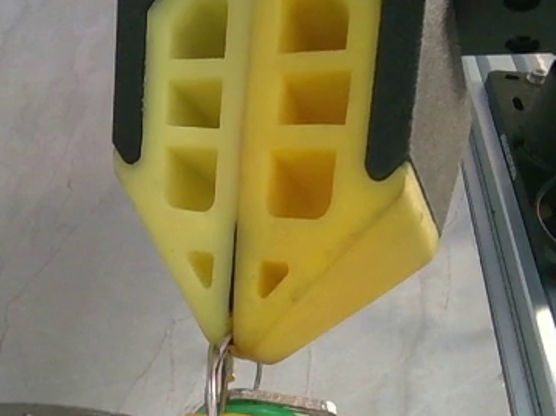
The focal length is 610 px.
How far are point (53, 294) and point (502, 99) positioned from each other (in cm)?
33.4

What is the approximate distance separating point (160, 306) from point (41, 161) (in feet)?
0.469

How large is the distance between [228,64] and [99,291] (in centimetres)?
24.2

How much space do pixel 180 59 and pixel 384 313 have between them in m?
0.242

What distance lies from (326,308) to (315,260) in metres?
0.011

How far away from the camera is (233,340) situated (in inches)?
3.76

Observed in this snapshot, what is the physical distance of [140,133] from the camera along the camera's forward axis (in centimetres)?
10.0

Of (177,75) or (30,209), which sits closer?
(177,75)

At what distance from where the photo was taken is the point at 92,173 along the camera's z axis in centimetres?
37.6

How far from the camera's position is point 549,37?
13.0cm

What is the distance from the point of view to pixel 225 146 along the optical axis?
0.094 m

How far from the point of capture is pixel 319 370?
29.0 centimetres

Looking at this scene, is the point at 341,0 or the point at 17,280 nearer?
the point at 341,0

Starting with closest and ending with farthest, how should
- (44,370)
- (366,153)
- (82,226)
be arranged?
(366,153) < (44,370) < (82,226)

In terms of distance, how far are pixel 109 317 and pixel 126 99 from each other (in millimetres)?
220

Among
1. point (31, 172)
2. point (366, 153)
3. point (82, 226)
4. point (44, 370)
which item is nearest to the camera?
point (366, 153)

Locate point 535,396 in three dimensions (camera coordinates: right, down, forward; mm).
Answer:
(118, 88, 292)

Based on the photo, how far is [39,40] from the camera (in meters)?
0.486

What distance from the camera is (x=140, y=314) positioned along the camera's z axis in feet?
0.993

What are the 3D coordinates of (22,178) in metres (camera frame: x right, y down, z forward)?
(-0.160, -0.019, 0.367)

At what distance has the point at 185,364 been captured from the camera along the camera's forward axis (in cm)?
28.5

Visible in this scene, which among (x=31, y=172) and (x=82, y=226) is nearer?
(x=82, y=226)

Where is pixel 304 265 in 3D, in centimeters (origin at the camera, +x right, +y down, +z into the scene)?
(0.4, 0.8, 8.9)
